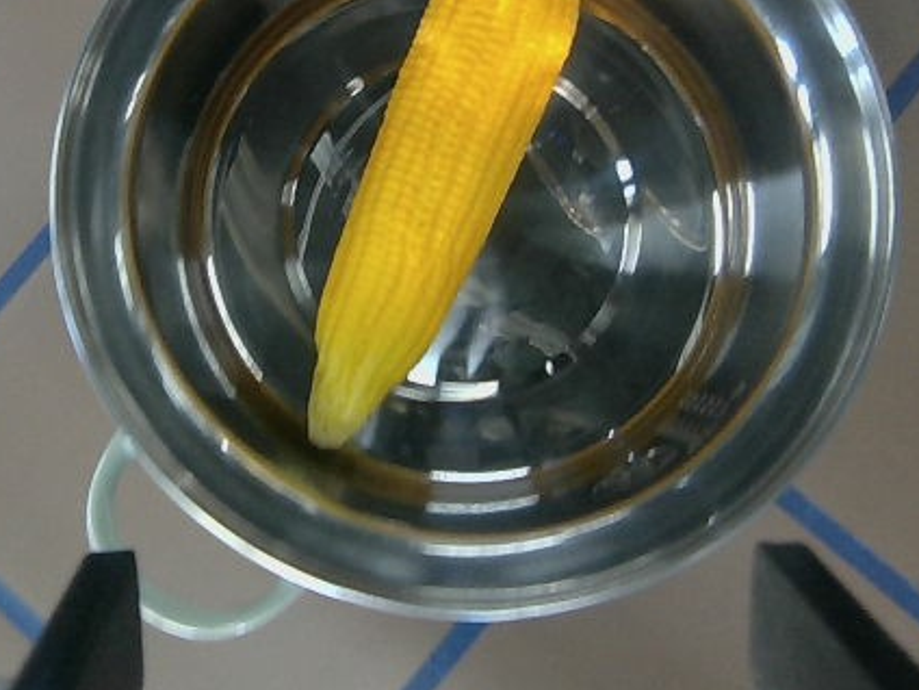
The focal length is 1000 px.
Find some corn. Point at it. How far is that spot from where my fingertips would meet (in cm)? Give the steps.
Where the fingertips would meet: pixel (436, 570), depth ≈ 16.0 cm
Corn: pixel (443, 183), depth ≈ 32.1 cm
Ahead = object depth - fingertip depth = 32.1 - 16.0 = 16.1 cm
Right of the fingertips ≈ 1.4 cm
Down from the fingertips ≈ -6.5 cm
Straight-line distance = sqrt(ahead^2 + right^2 + down^2) = sqrt(16.1^2 + 1.4^2 + (-6.5)^2) = 17.4 cm
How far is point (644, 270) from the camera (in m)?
0.36
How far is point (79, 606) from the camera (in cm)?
12.8
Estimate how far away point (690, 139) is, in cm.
34.7
